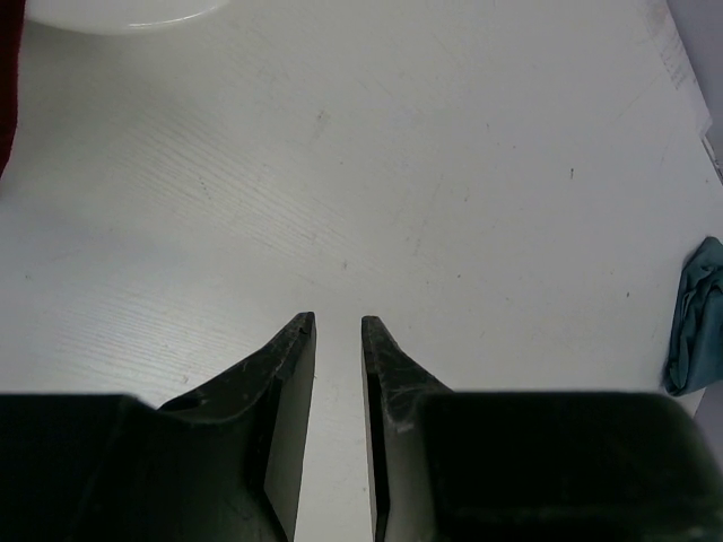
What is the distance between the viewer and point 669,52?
0.473 m

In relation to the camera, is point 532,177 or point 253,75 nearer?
point 253,75

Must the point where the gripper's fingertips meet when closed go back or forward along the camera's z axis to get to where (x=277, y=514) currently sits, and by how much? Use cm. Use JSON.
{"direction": "back", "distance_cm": 5.5}

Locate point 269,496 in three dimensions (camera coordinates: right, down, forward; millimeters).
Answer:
(-16, 43, 86)

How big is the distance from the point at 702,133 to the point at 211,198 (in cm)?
61.4

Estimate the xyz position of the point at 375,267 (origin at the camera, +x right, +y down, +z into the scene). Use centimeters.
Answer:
(1.6, -0.6, 32.3)

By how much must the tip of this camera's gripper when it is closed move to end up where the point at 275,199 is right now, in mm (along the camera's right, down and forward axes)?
(-42, -63, 122)

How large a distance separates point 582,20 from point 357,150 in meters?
0.258

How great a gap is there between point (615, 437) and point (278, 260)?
258 mm

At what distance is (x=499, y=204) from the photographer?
378mm

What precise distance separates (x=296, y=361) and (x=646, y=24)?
0.524 m

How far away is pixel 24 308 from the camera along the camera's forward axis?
21.5cm

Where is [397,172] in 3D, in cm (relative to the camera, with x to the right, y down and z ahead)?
(3.1, -7.3, 31.4)

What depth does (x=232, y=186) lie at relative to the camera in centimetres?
25.6

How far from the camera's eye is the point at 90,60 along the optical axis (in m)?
0.208

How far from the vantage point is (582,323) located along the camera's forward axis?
19.28 inches

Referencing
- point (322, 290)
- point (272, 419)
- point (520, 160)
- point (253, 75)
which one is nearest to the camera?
point (272, 419)

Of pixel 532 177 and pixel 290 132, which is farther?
pixel 532 177

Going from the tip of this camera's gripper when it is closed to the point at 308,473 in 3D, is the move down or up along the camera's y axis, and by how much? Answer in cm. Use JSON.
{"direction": "down", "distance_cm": 13.2}

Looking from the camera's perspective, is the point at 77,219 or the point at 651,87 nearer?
the point at 77,219

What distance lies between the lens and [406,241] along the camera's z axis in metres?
0.332

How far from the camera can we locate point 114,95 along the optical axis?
0.709ft

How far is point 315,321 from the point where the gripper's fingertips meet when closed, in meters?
0.159

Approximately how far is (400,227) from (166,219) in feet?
0.530

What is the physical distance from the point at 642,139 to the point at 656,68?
7.2cm

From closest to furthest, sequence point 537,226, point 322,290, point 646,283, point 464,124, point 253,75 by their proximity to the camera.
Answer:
point 253,75
point 322,290
point 464,124
point 537,226
point 646,283

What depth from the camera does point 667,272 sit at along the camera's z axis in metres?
0.575
